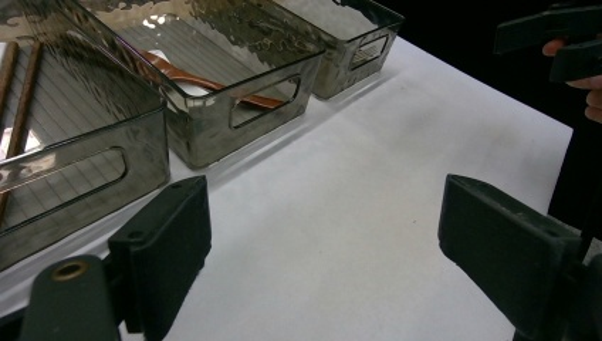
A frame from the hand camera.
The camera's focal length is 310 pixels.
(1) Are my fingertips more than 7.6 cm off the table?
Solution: Yes.
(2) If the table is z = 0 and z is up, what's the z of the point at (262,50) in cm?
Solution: 3.2 cm.
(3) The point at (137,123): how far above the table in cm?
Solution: 7.2 cm.
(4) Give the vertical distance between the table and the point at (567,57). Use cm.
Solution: 14.3 cm.
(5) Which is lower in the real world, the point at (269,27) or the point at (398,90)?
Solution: The point at (398,90).
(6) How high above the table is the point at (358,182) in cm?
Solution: 0.0 cm.
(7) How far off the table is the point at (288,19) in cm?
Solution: 7.0 cm.
